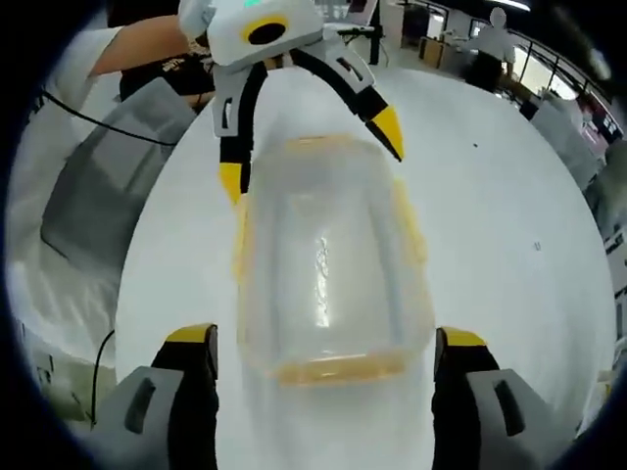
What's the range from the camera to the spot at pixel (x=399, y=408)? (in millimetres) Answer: 122 millimetres.
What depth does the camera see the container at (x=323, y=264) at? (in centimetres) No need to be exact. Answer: 19 centimetres.
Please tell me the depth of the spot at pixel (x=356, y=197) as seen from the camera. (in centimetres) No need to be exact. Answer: Its depth is about 22 centimetres.
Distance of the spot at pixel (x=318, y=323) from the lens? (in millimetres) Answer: I'd estimate 162 millimetres.
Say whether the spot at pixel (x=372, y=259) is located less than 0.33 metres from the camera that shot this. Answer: yes
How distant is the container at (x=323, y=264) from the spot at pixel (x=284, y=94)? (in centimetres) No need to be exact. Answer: Best guess: 41 centimetres.
